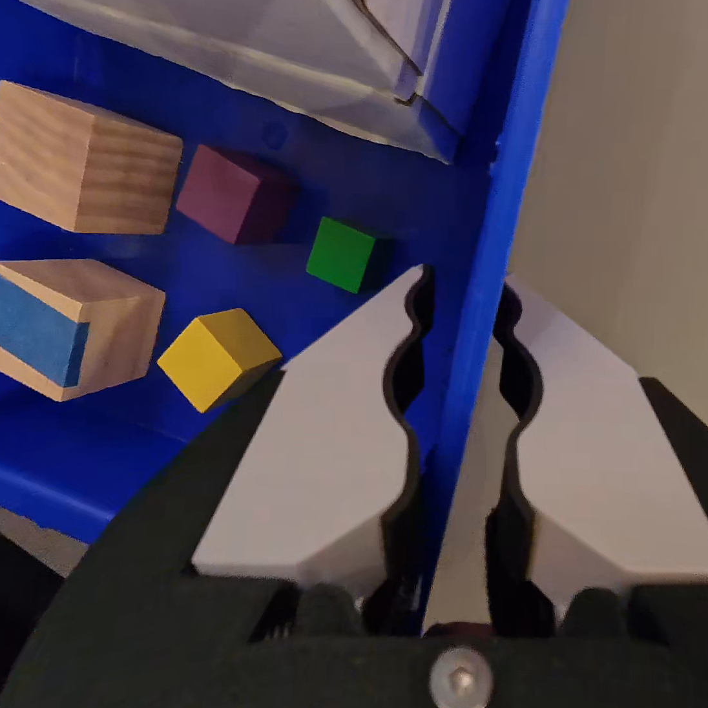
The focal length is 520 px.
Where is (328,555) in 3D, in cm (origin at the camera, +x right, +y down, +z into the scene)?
(-0.2, 2.5, 6.8)

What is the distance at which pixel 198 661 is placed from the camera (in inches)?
2.38

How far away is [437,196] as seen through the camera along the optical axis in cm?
17.0

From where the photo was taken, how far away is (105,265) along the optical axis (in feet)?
0.748

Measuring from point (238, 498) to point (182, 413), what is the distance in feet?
0.536

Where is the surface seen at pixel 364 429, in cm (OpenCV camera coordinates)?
(0.3, 1.2, 8.5)

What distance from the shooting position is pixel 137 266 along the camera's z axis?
8.79 inches

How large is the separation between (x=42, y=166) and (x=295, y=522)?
0.165m

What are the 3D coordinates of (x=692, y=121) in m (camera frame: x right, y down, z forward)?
(0.104, -0.072, 0.138)

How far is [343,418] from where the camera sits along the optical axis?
8.8 centimetres

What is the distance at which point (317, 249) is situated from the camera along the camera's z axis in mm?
176

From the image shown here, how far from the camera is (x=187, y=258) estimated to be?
213 mm

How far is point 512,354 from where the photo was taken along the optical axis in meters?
0.098

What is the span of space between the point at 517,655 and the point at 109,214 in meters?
0.190

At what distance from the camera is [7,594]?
0.315 metres
